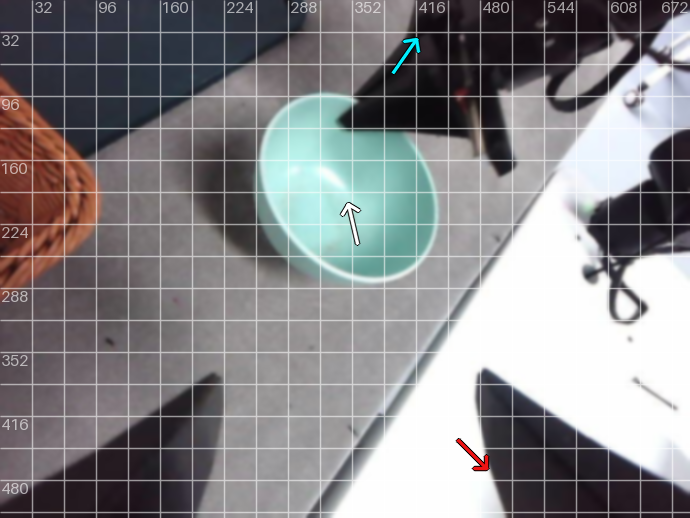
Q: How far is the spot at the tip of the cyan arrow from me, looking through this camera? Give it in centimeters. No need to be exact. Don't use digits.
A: thirty-two centimetres
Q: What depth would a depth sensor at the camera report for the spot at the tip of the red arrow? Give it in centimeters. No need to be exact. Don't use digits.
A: thirty-seven centimetres
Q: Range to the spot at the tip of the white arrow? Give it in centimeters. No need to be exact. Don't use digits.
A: thirty-seven centimetres
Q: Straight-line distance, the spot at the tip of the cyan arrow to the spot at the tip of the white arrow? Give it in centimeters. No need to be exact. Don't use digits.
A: twelve centimetres
